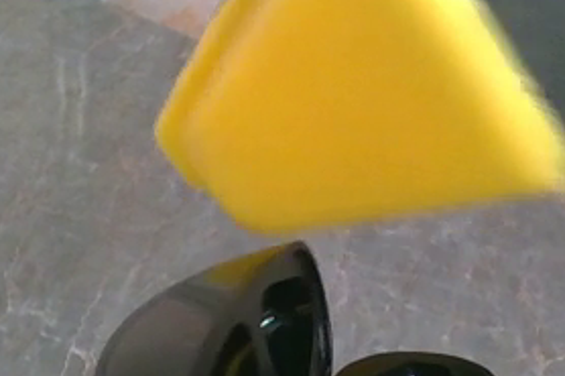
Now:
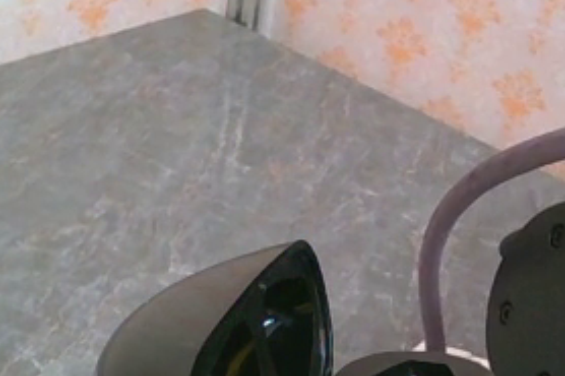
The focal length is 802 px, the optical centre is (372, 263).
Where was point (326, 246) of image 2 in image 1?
[200, 255]
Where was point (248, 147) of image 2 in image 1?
[93, 138]
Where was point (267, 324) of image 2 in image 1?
on the gripper
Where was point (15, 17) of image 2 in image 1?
out of view
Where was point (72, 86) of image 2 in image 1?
out of view
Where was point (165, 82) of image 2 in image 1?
out of view
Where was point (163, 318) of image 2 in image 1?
on the gripper
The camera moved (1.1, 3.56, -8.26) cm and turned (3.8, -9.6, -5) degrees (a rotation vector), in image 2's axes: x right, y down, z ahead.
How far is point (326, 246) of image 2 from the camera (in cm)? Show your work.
Same point in image 1: (200, 255)
Lens distortion: small
With the camera's turn undone = (200, 255) rotated by (-3.8, 9.6, 5) degrees = (336, 299)
Disparity in y = 299 − 246 = 53 px
Pixels from centre = 299 − 263 = 36 px
Depth = (focal length × move down − pixels from centre × move ahead) / disparity = (802 × 3.56 − 36 × (-8.26)) / 53 = (2855.12 − (-297.36)) / 53 = 3152.48 / 53 = 59.5 cm
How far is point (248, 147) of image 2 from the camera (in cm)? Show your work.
Same point in image 1: (93, 138)
Lens distortion: small
With the camera's turn undone = (93, 138) rotated by (-3.8, 9.6, 5) degrees = (247, 179)
Disparity in y = 179 − 147 = 32 px
Pixels from centre = 179 − 263 = -84 px
Depth = (focal length × move down − pixels from centre × move ahead) / disparity = (802 × 3.56 − (-84) × (-8.26)) / 32 = (2855.12 − 693.84) / 32 = 2161.28 / 32 = 67.5 cm
